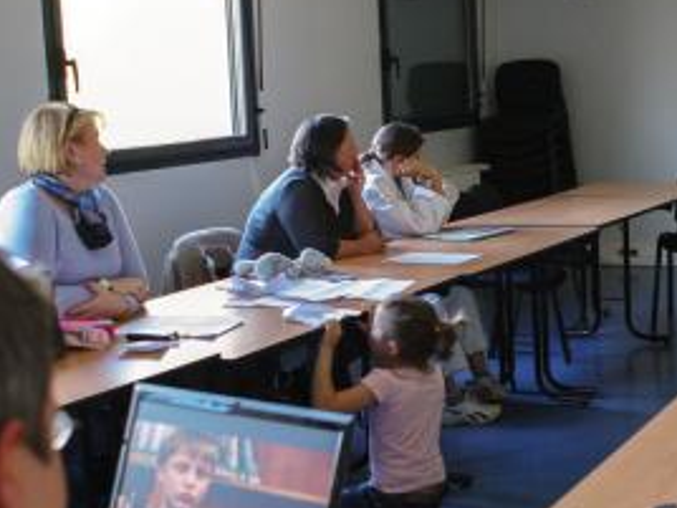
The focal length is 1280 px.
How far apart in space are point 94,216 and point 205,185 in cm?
240

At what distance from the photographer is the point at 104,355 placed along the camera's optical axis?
3392 mm

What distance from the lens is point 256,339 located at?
11.5 feet

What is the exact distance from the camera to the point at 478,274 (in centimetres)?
463

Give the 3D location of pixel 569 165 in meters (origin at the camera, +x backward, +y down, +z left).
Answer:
(-8.98, -0.63, -1.63)

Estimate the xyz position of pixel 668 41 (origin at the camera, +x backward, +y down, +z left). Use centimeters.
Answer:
(-870, -148, -228)

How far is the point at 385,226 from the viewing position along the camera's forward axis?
17.8ft

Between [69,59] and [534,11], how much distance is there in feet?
14.2

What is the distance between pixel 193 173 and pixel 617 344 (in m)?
2.24

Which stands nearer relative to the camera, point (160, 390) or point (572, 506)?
point (160, 390)

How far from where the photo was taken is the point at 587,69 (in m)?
9.01

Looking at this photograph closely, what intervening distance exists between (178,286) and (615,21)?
16.1 feet

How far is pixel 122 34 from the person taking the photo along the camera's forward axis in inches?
242

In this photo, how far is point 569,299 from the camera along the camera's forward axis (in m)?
7.57

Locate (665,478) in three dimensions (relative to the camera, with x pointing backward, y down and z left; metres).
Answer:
(-2.02, 0.36, -0.52)

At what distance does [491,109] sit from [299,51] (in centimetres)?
249

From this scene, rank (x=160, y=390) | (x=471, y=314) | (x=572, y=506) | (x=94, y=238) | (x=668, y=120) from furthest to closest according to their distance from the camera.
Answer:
1. (x=668, y=120)
2. (x=471, y=314)
3. (x=94, y=238)
4. (x=572, y=506)
5. (x=160, y=390)

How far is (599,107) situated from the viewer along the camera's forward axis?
9.03 m

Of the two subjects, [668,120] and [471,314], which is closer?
[471,314]

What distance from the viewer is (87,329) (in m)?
3.48

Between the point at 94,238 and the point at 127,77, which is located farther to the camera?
the point at 127,77

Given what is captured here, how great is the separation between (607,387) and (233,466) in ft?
13.9

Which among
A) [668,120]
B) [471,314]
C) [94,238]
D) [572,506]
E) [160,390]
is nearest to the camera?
[160,390]
